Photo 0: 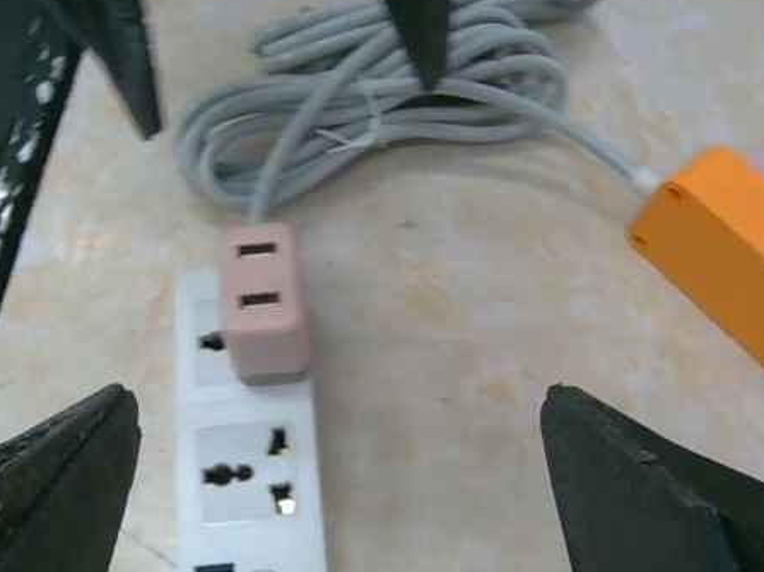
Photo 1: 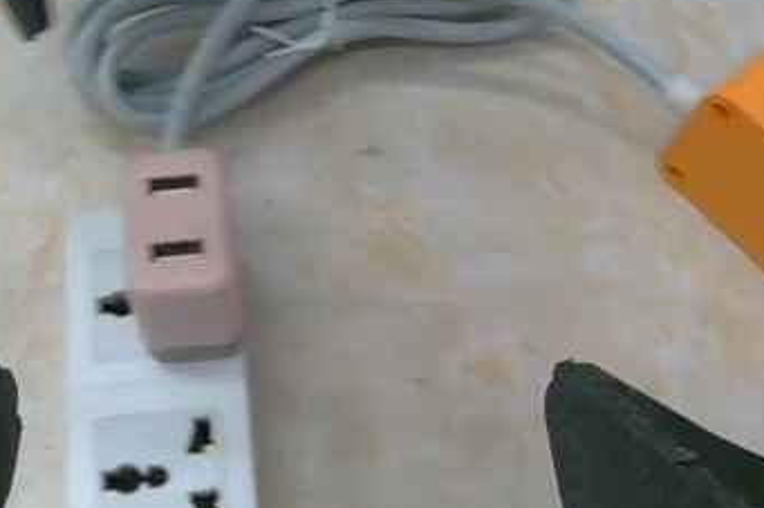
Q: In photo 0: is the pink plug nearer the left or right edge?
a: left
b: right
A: a
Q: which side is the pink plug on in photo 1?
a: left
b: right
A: a
